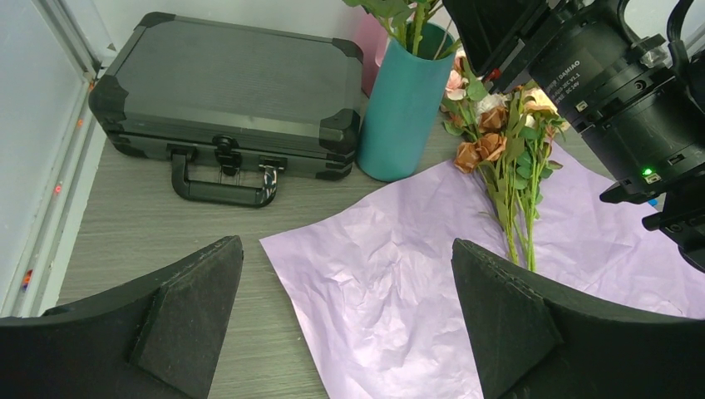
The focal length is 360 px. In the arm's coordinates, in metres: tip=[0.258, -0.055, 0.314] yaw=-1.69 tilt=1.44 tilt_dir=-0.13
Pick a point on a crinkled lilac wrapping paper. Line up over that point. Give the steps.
Crinkled lilac wrapping paper: pixel (361, 263)
Spot straight below the gripper: (317, 358)
Gap right in the picture: about 0.051 m
Gap up in the picture: about 0.117 m
Picture right, in the arm's axes = (cos(yaw), sin(yaw)) = (cos(-1.69), sin(-1.69)) = (-0.119, -0.993)
Picture up, in the arm's axes = (-sin(yaw), cos(yaw)) = (0.993, -0.119)
Move = gap right * picture right + gap up * picture up = 0.051 * (-0.119, -0.993) + 0.117 * (0.993, -0.119) = (0.110, -0.065) m
Goal = tip + move = (0.258, -0.055) + (0.110, -0.065) = (0.368, -0.120) m
Distance to move = sqrt(0.110^2 + (-0.065)^2) = 0.128 m
Lined up to begin with (within 0.02 m)? 0.128 >= 0.02, so no
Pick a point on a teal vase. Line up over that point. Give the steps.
Teal vase: pixel (412, 78)
Spot straight below the gripper: (317, 358)
Gap right in the picture: about 0.084 m
Gap up in the picture: about 0.257 m
Picture right, in the arm's axes = (cos(yaw), sin(yaw)) = (cos(-1.69), sin(-1.69)) = (-0.119, -0.993)
Picture up, in the arm's axes = (-sin(yaw), cos(yaw)) = (0.993, -0.119)
Move = gap right * picture right + gap up * picture up = 0.084 * (-0.119, -0.993) + 0.257 * (0.993, -0.119) = (0.245, -0.114) m
Goal = tip + move = (0.258, -0.055) + (0.245, -0.114) = (0.503, -0.169) m
Distance to move = sqrt(0.245^2 + (-0.114)^2) = 0.270 m
Lined up to begin with (within 0.02 m)? 0.270 >= 0.02, so no
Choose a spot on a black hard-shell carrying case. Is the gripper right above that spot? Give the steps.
Black hard-shell carrying case: pixel (226, 96)
Spot straight below the gripper: (317, 358)
Gap right in the picture: about -0.133 m
Gap up in the picture: about 0.292 m
Picture right, in the arm's axes = (cos(yaw), sin(yaw)) = (cos(-1.69), sin(-1.69)) = (-0.119, -0.993)
Picture up, in the arm's axes = (-sin(yaw), cos(yaw)) = (0.993, -0.119)
Move = gap right * picture right + gap up * picture up = -0.133 * (-0.119, -0.993) + 0.292 * (0.993, -0.119) = (0.306, 0.097) m
Goal = tip + move = (0.258, -0.055) + (0.306, 0.097) = (0.564, 0.042) m
Distance to move = sqrt(0.306^2 + 0.097^2) = 0.321 m
Lined up (within 0.02 m)? 0.321 >= 0.02, so no
